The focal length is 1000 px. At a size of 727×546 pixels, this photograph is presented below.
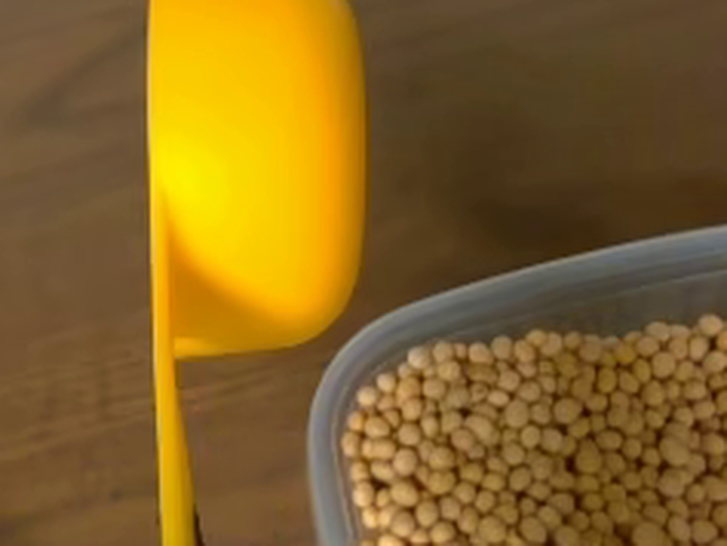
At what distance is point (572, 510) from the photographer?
27.3 centimetres

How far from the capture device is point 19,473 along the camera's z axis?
36.1 centimetres

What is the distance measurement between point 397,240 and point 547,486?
13.5cm

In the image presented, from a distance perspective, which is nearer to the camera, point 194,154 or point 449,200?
point 194,154

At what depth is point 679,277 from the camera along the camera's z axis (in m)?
0.294

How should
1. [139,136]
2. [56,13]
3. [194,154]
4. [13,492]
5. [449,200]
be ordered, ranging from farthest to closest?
1. [56,13]
2. [139,136]
3. [449,200]
4. [13,492]
5. [194,154]

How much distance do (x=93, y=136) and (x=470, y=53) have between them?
6.48 inches

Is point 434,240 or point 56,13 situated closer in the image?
point 434,240

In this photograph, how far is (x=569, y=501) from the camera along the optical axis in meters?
0.274

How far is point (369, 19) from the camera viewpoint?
444 millimetres

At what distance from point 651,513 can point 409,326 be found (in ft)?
0.260

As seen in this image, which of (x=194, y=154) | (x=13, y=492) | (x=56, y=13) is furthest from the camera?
(x=56, y=13)

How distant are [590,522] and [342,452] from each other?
6.6 cm

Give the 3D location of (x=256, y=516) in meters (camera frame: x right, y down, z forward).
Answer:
(-0.037, 0.084, 0.341)

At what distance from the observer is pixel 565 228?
380mm

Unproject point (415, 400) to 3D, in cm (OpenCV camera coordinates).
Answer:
(1.3, 3.6, 28.4)

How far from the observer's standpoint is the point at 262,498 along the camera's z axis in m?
0.344

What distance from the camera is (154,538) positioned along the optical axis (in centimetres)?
34.2

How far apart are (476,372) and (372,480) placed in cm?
4.3

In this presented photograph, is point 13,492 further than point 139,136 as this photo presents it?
No

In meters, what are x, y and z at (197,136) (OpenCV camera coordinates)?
(-0.019, -0.016, 0.113)

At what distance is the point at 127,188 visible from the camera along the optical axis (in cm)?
41.9
